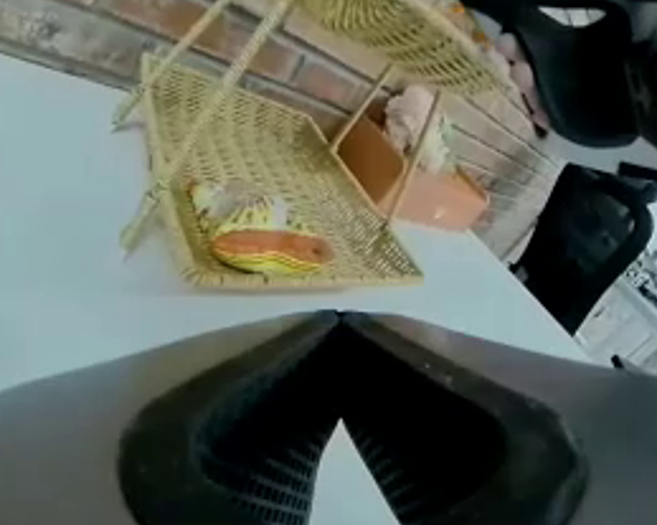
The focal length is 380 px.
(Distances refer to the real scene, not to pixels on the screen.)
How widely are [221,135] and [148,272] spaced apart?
0.181 m

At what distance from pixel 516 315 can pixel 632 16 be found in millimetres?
466

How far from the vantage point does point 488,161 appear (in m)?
0.938

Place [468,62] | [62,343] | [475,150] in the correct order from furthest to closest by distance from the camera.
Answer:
[475,150]
[468,62]
[62,343]

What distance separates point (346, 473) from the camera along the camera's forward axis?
0.744 feet

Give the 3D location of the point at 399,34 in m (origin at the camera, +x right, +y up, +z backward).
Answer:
(0.038, 0.117, -0.172)

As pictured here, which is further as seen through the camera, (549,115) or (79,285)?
(79,285)

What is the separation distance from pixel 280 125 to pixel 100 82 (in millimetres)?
207

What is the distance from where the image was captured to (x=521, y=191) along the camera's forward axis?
4.185 ft

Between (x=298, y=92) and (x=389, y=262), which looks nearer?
(x=389, y=262)

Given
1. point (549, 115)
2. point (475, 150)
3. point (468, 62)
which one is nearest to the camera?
point (549, 115)

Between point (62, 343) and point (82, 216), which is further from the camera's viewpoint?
point (82, 216)

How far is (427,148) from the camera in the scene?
0.528 metres

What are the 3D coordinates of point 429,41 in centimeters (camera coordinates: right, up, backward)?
(5.7, 11.7, -18.0)

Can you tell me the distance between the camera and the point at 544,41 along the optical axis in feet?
0.505

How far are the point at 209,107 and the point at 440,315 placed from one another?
323 mm

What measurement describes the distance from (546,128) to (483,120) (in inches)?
27.41

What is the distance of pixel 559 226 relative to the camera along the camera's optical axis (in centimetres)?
106.4

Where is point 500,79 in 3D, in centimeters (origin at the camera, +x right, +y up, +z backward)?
(12.0, 11.8, -22.5)

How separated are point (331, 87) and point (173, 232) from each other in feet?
1.227

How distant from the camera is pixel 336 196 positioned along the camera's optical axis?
0.400 meters

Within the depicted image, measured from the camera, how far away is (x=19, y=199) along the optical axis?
0.203 m

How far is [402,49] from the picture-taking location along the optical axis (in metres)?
0.188
